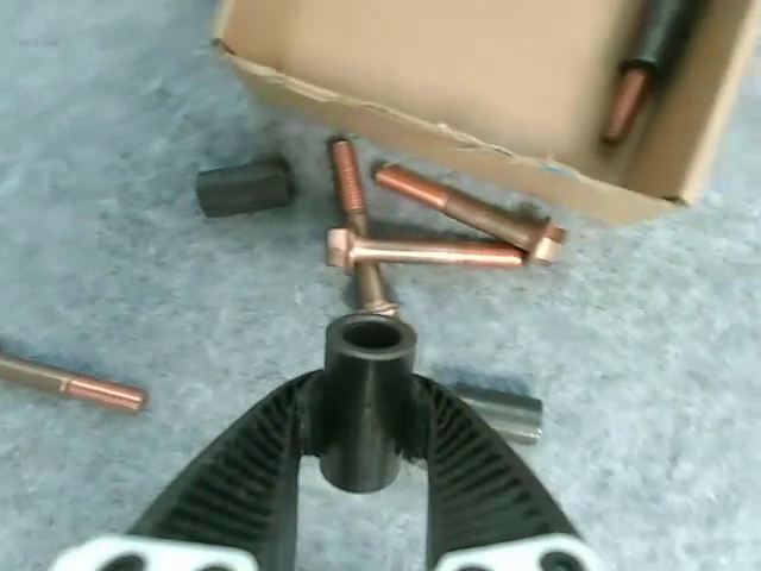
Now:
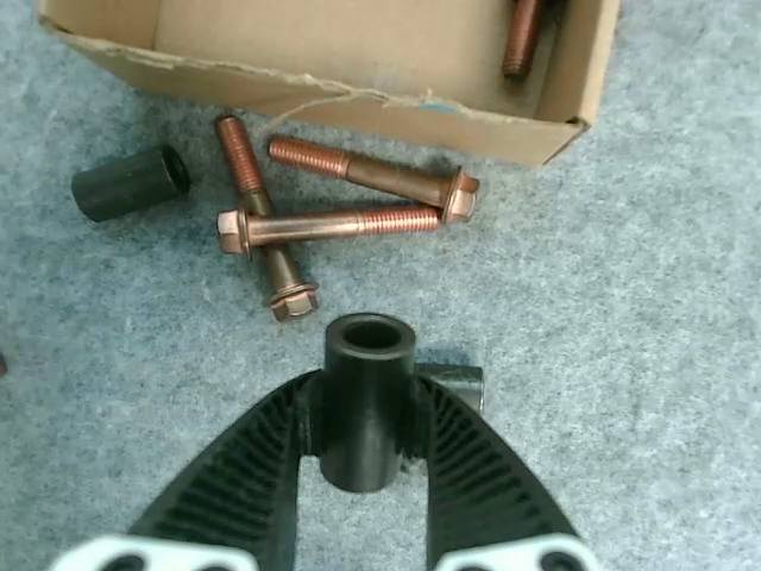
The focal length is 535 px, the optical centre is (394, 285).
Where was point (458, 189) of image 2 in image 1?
[545, 237]
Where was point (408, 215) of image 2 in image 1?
[494, 253]
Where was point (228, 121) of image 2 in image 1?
[342, 144]
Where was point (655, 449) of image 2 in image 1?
[688, 496]
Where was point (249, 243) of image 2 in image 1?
[351, 259]
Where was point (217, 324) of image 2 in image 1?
[302, 325]
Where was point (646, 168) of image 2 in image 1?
[715, 241]
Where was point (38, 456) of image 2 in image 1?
[118, 423]
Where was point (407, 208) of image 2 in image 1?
[494, 246]
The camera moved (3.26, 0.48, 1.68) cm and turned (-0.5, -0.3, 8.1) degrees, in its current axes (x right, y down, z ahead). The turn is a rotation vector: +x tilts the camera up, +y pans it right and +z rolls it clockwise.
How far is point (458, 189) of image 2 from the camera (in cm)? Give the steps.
In image 1: (545, 237)
Lens distortion: small
Without the rotation = (545, 237) rotated by (0.5, 0.3, -8.1) degrees = (540, 211)
Parallax in x = 540 - 458 = 82 px
Pixels from centre = 540 - 394 = 146 px
Depth = (focal length × move right - pixels from centre × move ahead) / parallax = (535 × 3.26 - 146 × 1.68) / 82 = (1744.1 - 245.28) / 82 = 1498.82 / 82 = 18.3 cm
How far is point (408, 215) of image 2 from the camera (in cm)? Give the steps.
In image 1: (494, 253)
Lens distortion: small
Without the rotation = (494, 253) rotated by (0.5, 0.3, -8.1) degrees = (491, 234)
Parallax in x = 491 - 408 = 83 px
Pixels from centre = 491 - 394 = 97 px
Depth = (focal length × move right - pixels from centre × move ahead) / parallax = (535 × 3.26 - 97 × 1.68) / 83 = (1744.1 - 162.96) / 83 = 1581.14 / 83 = 19.0 cm
